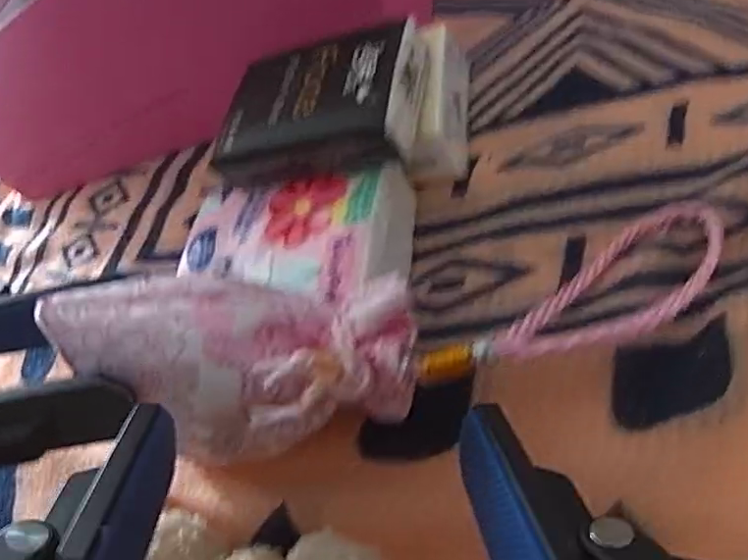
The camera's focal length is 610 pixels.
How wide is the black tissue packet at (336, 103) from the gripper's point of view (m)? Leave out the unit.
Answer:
0.066
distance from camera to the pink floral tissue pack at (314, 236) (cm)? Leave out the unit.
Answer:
16.5
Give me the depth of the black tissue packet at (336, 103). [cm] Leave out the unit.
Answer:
16.4
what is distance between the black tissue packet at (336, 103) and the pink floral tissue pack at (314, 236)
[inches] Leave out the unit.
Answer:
1.5
